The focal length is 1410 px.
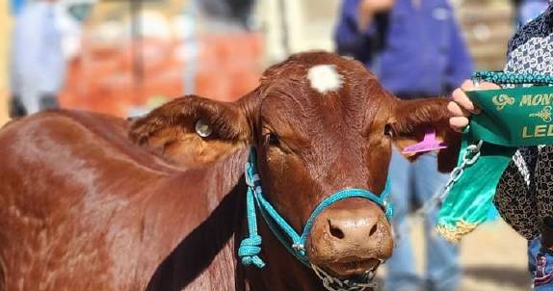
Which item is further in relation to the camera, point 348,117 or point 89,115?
point 89,115

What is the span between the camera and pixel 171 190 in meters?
4.30

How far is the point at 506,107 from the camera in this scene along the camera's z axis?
3.52 meters

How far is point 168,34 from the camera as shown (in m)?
20.7

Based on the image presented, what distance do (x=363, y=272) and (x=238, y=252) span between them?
62 centimetres

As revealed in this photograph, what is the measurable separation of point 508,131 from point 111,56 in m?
14.2

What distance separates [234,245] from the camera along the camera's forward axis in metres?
3.92

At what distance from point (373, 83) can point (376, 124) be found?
134 mm

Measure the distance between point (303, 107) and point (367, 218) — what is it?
378mm

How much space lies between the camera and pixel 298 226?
3.44 meters

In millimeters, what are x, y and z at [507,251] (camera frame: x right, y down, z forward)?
(1689, 779, 10342)

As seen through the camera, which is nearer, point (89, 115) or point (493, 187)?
point (493, 187)

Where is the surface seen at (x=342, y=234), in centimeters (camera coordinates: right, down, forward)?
(15, 20, 318)

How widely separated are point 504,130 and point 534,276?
383mm

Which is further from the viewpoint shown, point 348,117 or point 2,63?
point 2,63

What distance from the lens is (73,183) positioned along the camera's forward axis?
468cm

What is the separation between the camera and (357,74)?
11.7 ft

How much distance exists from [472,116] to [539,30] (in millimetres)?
290

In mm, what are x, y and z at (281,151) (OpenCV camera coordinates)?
(13, 15, 3459)

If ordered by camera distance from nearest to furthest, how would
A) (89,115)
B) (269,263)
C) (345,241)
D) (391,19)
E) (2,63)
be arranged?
1. (345,241)
2. (269,263)
3. (89,115)
4. (391,19)
5. (2,63)

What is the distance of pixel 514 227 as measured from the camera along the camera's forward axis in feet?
12.4

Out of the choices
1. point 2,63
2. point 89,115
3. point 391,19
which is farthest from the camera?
point 2,63

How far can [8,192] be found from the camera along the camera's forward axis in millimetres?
4848
